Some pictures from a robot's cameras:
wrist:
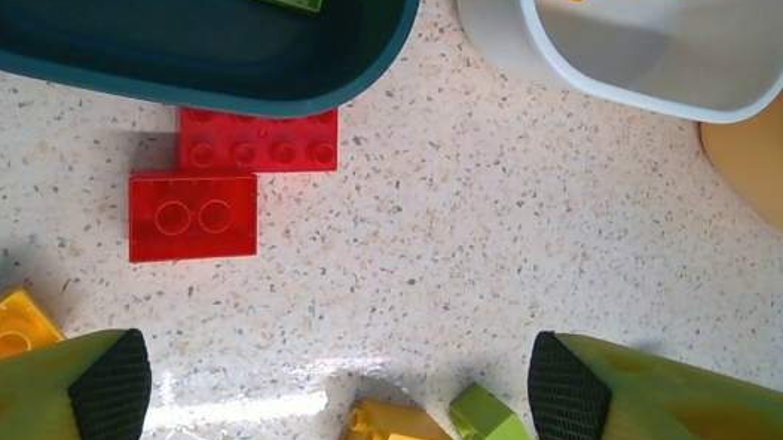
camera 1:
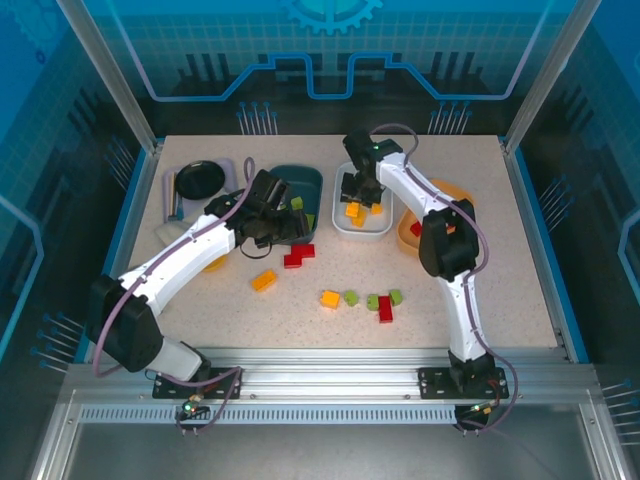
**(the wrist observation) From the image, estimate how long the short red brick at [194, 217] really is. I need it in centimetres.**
4.7 cm

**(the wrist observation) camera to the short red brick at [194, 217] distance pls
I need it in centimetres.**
21.8 cm

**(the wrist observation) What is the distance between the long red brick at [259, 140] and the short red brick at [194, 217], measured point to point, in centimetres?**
3.9 cm

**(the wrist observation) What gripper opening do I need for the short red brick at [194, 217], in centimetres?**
3.1 cm

